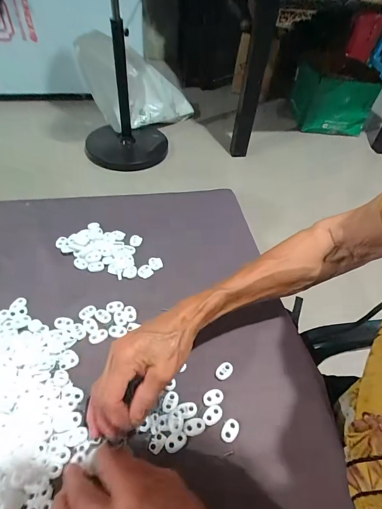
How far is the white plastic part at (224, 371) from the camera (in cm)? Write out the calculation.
Opposite edges: (231, 363), (217, 378)
Real size: about 2.4 cm
Apparent size = sqrt((231 - 217)^2 + (378 - 363)^2) = 21 px
Focal length: about 310 px
Depth = focal length * real size / apparent size = 310 * 2.4 / 21 = 35.4 cm
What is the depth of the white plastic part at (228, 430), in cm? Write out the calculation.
Opposite edges: (230, 418), (230, 443)
Real size: about 2.5 cm
Apparent size = 443 - 418 = 25 px
Depth = focal length * real size / apparent size = 310 * 2.5 / 25 = 31.0 cm
